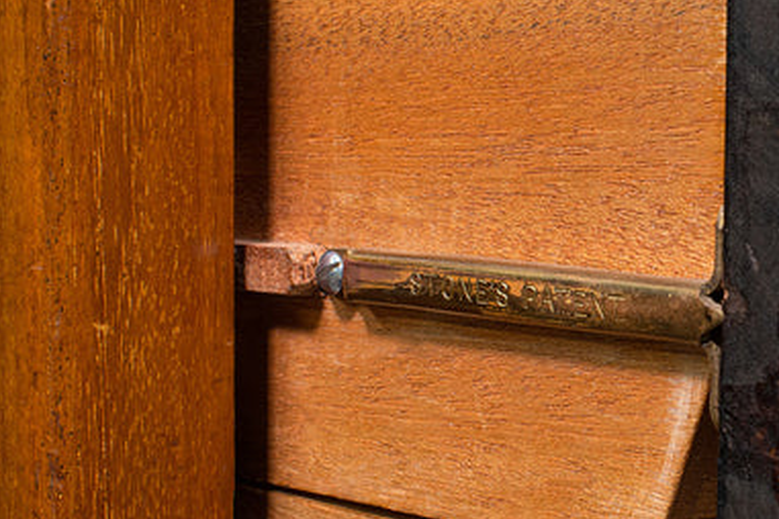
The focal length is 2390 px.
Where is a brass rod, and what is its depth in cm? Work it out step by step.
Location: (524, 295)
Edges: (315, 274), (720, 315)
Apparent size = √((720 - 315)² + (315 - 274)²) = 407 px
Actual size ≈ 8.0 cm
Depth = focal length × actual size / apparent size = 2390 × 8.0 / 407 = 47.0 cm
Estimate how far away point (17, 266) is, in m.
0.510
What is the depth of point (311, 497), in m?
0.544
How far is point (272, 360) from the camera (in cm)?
54.1
